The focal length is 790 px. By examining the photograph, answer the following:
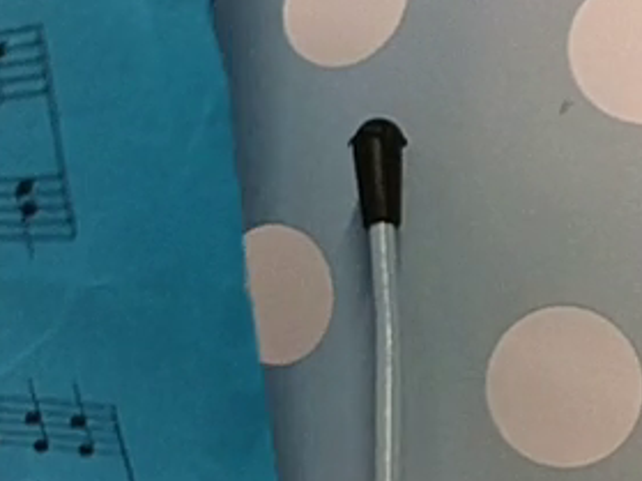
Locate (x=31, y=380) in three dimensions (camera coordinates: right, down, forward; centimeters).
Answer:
(-4.1, 1.9, 10.6)

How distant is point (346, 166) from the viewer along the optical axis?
0.102 metres

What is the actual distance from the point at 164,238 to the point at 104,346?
17 mm

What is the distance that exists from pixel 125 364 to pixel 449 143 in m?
0.051

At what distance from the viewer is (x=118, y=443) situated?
4.13 inches

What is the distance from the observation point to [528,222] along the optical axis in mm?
91

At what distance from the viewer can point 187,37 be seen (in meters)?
0.096

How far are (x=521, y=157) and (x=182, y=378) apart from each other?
0.051 metres

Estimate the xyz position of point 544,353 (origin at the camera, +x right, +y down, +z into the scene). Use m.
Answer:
(0.026, 0.013, 0.090)

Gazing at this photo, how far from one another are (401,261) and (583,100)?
30 mm

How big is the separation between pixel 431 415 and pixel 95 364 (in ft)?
0.149

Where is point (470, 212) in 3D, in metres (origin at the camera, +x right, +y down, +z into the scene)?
(0.018, -0.003, 0.094)

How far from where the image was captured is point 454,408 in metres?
0.096

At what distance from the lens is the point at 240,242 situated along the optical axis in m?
0.099

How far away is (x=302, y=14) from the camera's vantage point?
104 mm

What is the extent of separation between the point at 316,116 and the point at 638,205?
4.3cm

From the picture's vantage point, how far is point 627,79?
0.278ft

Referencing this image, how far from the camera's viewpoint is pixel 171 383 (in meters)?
0.102
